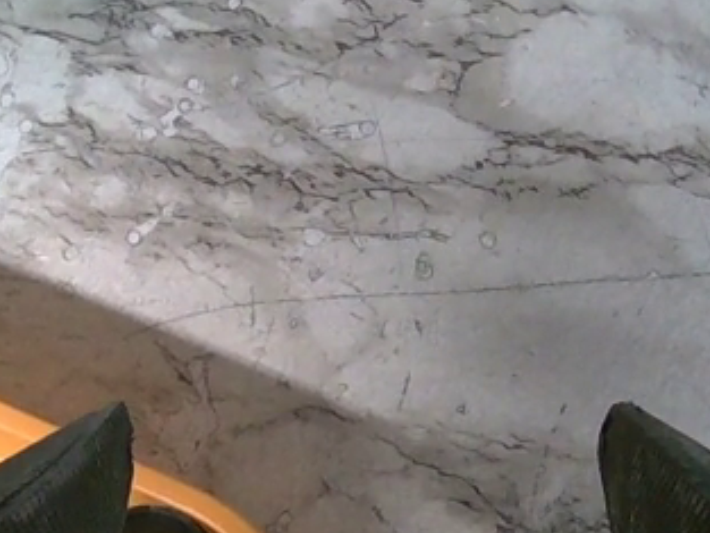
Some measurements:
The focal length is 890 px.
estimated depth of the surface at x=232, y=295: 27.9 centimeters
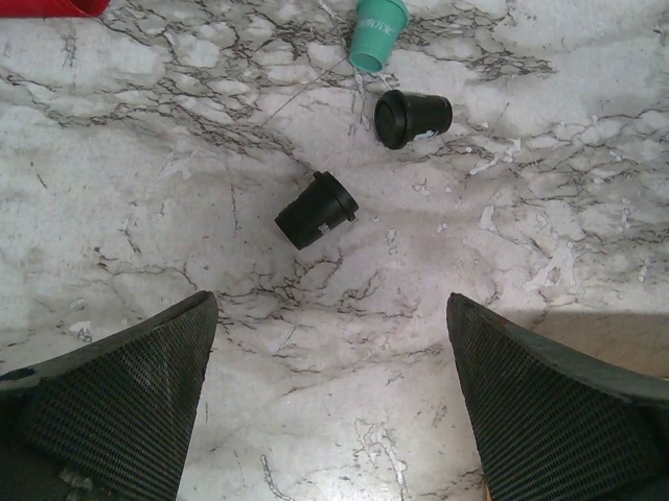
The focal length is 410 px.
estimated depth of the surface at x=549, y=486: 7.9 centimeters
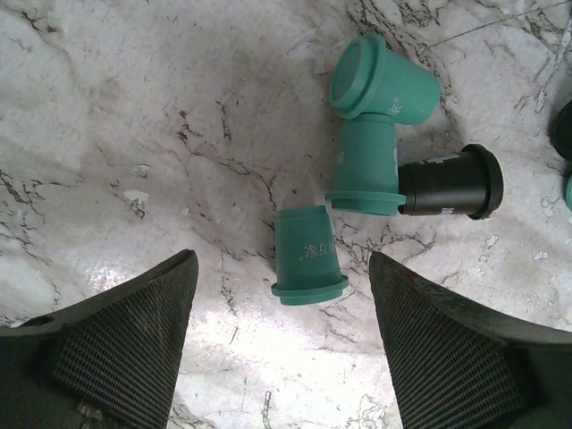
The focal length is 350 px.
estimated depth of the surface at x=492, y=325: 7.3 centimeters
